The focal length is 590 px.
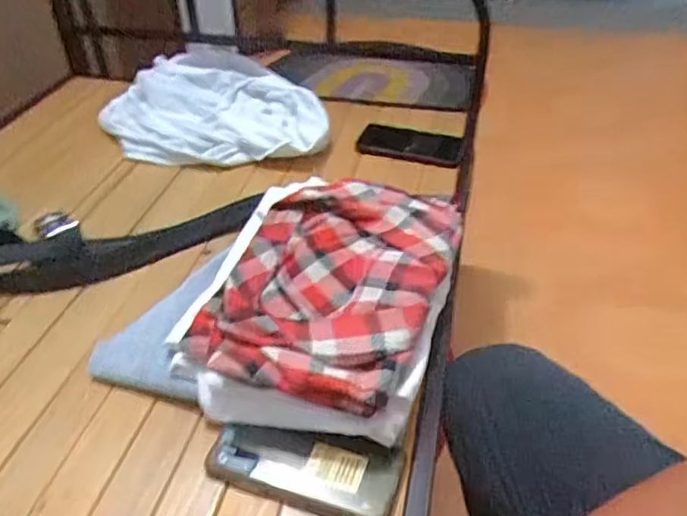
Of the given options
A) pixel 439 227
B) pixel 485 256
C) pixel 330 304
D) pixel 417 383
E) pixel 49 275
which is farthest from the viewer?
pixel 485 256

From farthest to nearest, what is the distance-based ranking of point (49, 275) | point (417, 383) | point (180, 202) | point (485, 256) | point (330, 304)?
point (485, 256) → point (180, 202) → point (49, 275) → point (330, 304) → point (417, 383)

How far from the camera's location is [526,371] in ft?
1.802

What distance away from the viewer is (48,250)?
2.364 feet

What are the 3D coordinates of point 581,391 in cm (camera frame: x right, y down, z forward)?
(21.3, 11.9, 52.9)

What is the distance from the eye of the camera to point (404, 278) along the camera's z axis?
57.5cm

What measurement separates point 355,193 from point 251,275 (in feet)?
0.528

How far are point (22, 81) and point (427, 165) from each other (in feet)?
2.665

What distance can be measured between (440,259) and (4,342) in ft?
1.608

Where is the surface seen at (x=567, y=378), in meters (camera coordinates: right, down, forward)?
(0.204, 0.110, 0.538)

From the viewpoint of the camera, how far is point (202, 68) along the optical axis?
1.084m

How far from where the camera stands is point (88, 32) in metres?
1.180

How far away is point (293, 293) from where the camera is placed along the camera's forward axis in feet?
1.946

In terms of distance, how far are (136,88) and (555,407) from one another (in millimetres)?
816

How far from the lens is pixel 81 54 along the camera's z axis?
3.837 feet

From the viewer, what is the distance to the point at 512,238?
5.596ft

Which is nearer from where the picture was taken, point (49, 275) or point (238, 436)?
point (238, 436)

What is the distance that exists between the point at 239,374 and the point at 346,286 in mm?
141

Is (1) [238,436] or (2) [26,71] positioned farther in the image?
(2) [26,71]

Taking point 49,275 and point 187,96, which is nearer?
point 49,275

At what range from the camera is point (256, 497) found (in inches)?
19.44

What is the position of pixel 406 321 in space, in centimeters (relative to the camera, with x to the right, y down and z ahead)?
(5.6, 5.7, 53.3)

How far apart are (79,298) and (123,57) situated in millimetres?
710
